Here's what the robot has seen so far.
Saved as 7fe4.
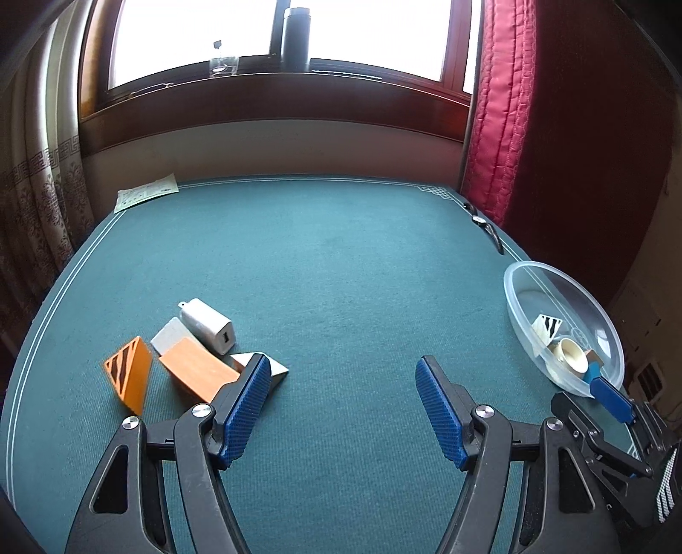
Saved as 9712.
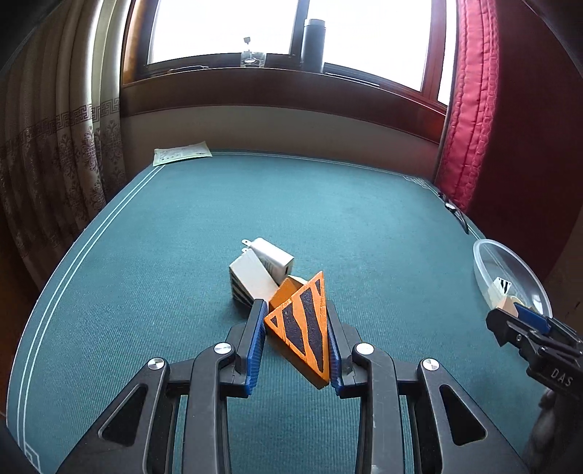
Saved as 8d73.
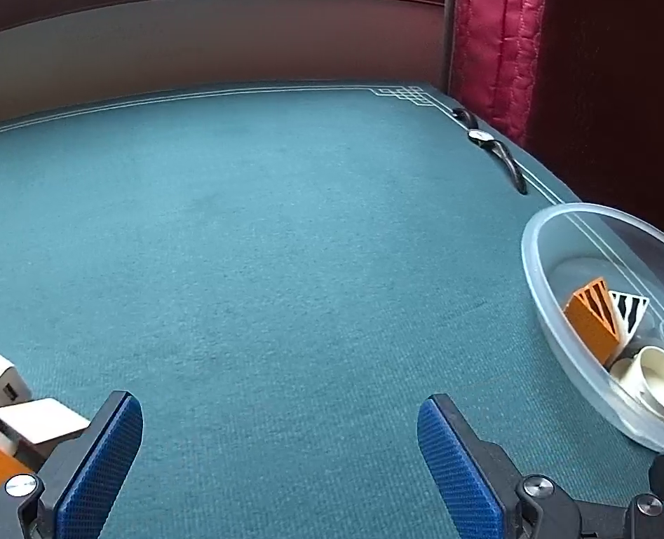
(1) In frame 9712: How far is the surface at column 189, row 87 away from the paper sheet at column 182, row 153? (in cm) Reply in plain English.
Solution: Straight-line distance, the surface at column 189, row 87 to the paper sheet at column 182, row 153: 21.5 centimeters.
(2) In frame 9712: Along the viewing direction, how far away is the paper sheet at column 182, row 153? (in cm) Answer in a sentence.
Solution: The estimated depth of the paper sheet at column 182, row 153 from the camera is 46.9 centimeters.
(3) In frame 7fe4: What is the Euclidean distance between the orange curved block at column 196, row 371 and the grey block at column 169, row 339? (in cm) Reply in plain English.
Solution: Straight-line distance, the orange curved block at column 196, row 371 to the grey block at column 169, row 339: 3.4 centimeters.
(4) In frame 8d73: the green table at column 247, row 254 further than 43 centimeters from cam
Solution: No
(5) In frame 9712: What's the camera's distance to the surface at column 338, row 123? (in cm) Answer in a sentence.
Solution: The distance from the camera to the surface at column 338, row 123 is 55.3 centimeters.
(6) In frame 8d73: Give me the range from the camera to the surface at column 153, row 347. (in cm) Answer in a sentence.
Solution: The surface at column 153, row 347 lies at roughly 20.4 centimeters from the camera.
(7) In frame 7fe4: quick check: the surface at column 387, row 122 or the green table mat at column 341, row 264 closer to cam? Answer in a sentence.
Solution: Of the two, the surface at column 387, row 122 and the green table mat at column 341, row 264, the one nearest the camera is the green table mat at column 341, row 264.
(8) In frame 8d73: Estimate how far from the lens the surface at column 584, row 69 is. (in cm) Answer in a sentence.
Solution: Along the camera's viewing axis, the surface at column 584, row 69 is 40.9 centimeters out.
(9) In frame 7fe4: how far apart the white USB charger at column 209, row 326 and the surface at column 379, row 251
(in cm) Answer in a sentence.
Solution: distance from the white USB charger at column 209, row 326 to the surface at column 379, row 251 is roughly 22.6 centimeters
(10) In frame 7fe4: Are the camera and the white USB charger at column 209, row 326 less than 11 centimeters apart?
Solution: No
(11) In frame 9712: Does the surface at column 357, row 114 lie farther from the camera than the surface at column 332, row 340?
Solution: Yes
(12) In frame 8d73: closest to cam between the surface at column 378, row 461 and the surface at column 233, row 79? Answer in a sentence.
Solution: Depth-wise, of the surface at column 378, row 461 and the surface at column 233, row 79, the nearer is the surface at column 378, row 461.
